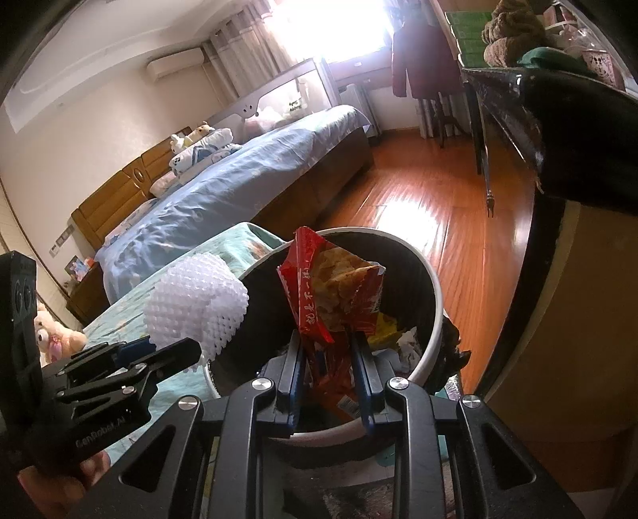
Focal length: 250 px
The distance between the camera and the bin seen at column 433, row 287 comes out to 155 millimetres.
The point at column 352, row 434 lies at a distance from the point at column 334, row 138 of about 1448 millimetres.
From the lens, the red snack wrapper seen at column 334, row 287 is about 111 millimetres away.
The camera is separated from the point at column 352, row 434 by 116 millimetres.
